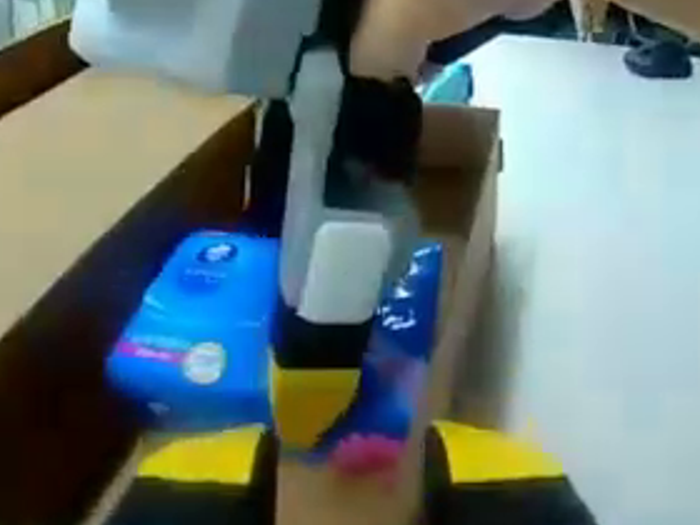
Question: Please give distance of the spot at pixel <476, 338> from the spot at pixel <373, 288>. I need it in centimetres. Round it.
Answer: 15 cm

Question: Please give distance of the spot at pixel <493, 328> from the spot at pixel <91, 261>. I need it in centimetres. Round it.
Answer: 20 cm

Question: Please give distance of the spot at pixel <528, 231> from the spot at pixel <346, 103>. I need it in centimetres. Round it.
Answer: 24 cm

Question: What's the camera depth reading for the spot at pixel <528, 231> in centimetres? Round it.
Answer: 34 cm

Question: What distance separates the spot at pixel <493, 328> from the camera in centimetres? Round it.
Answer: 28 cm

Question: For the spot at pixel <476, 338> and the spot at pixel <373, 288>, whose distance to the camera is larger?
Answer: The spot at pixel <476, 338>

